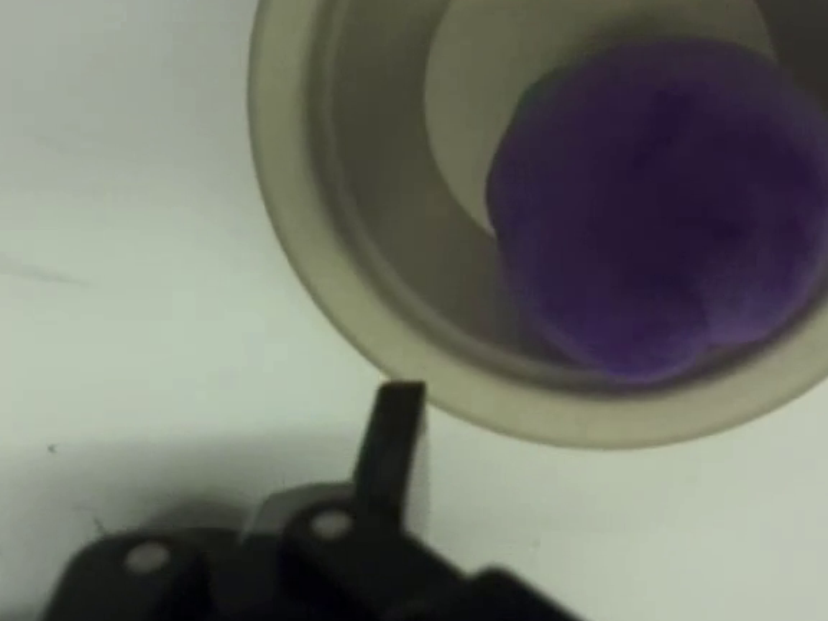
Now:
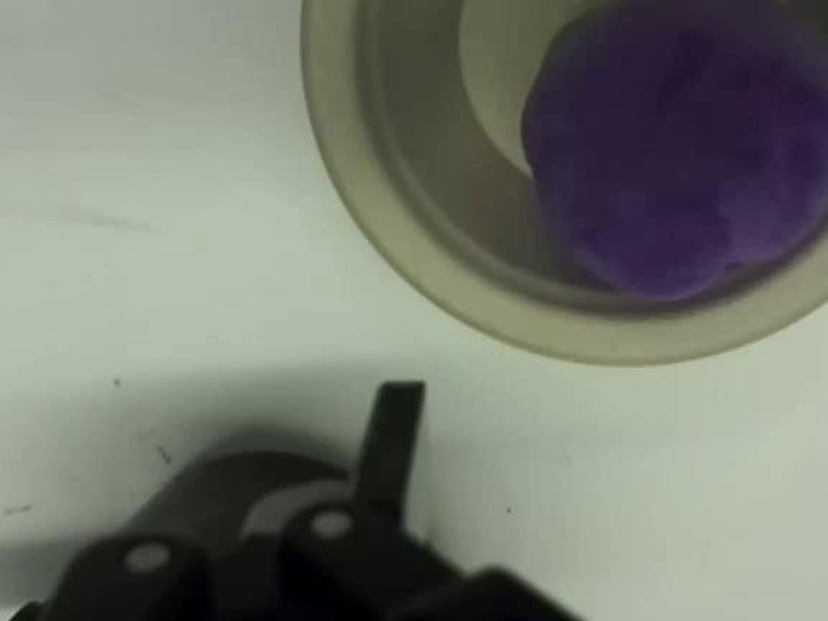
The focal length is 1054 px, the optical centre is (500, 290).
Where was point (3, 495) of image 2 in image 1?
out of view
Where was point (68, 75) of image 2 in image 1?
[6, 120]
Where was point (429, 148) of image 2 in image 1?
[387, 208]
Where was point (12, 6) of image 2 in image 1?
out of view
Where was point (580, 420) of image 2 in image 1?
[549, 503]
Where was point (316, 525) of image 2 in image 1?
on the gripper
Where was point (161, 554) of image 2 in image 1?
on the gripper
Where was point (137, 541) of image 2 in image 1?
on the gripper
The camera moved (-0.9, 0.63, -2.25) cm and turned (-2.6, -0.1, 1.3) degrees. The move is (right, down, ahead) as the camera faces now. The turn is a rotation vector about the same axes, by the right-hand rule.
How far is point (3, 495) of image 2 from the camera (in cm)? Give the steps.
Match in image 1: out of view, so can't triangulate
Depth ≈ 34.9 cm
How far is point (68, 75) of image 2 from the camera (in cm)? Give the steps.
Match in image 1: (6, 120)
Lens distortion: small
Without the rotation = (6, 120) rotated by (2.6, 0.1, -1.3) degrees = (0, 82)
Disparity in x = 0 - 68 = -68 px
Pixels from centre = 0 - 500 = -500 px
Depth = (focal length * move right - pixels from centre * move ahead) / disparity = (1054 * (-0.9) - (-500) * (-2.25)) / (-68) = (-948.6 - 1125) / (-68) = -2073.6 / (-68) = 30.5 cm
